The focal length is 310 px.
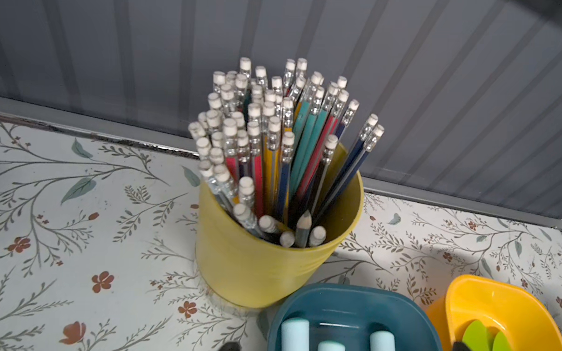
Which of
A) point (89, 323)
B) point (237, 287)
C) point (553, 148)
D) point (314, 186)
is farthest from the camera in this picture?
point (553, 148)

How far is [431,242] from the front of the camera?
1.376 feet

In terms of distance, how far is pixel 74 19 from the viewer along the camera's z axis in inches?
13.39

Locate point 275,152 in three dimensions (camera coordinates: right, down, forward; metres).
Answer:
(-0.001, -0.013, 0.196)

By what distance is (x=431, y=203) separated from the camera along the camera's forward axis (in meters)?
0.480

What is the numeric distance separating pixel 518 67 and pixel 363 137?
25.9 centimetres

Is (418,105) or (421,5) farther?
(418,105)

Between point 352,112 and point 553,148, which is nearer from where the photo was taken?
point 352,112

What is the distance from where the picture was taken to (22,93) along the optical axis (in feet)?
1.355

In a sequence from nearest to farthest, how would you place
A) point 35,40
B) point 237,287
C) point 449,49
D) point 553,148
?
point 237,287 < point 449,49 < point 35,40 < point 553,148

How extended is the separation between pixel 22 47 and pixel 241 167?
31.2cm

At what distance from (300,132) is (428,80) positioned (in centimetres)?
21.2

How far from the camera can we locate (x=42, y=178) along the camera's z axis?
348 millimetres

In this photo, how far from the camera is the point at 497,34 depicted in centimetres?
30.1

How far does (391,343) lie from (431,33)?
0.306 m

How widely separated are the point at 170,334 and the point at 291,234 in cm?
18.7

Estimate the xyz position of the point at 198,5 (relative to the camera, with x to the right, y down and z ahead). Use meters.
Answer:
(-0.072, -0.149, 0.317)

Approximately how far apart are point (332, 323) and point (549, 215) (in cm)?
56.6

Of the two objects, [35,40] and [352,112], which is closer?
[352,112]

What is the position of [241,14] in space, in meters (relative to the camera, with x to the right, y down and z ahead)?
(-0.034, -0.146, 0.318)

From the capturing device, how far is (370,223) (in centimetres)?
41.2

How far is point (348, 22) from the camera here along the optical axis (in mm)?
311

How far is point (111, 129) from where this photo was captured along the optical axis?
16.03 inches
